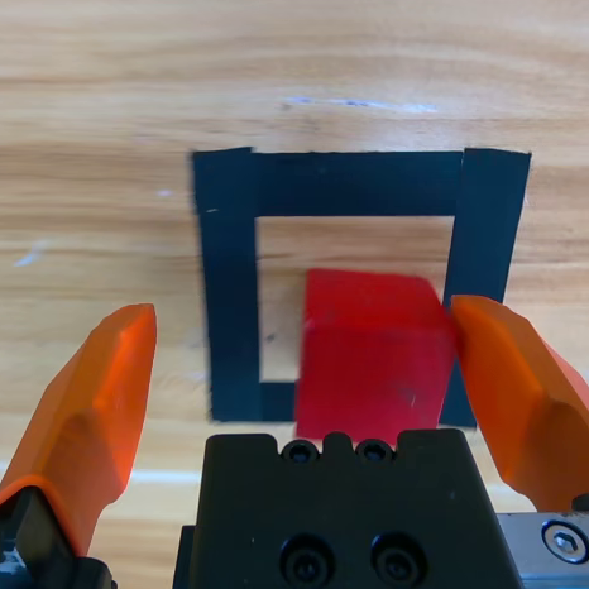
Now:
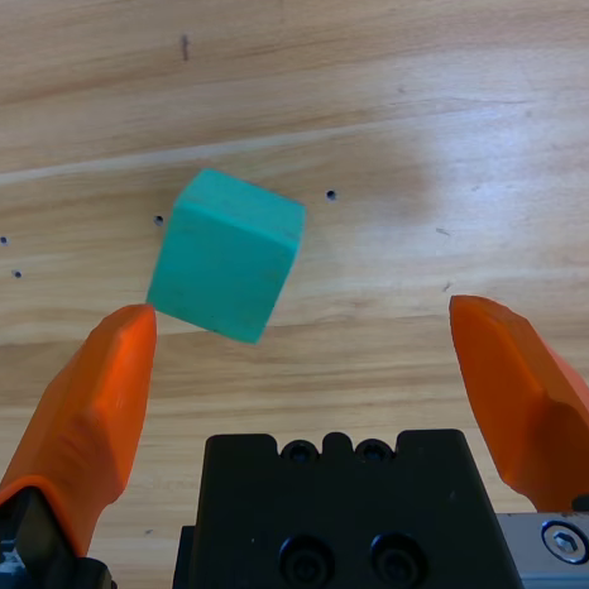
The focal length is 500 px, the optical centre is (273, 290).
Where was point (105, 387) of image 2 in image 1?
on the gripper
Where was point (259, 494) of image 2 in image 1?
on the gripper
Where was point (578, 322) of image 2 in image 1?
out of view
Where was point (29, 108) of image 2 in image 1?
out of view
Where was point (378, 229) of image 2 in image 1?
out of view
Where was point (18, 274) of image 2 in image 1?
out of view
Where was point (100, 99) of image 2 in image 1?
out of view
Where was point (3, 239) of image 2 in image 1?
out of view
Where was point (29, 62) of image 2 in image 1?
out of view
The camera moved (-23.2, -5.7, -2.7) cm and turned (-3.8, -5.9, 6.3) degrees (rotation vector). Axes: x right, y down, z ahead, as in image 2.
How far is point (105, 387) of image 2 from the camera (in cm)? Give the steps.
Match in image 1: it moves with the camera, so can't triangulate
Depth ≈ 10.0 cm
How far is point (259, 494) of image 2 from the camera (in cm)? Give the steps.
Match in image 1: it moves with the camera, so can't triangulate
Depth ≈ 6.3 cm
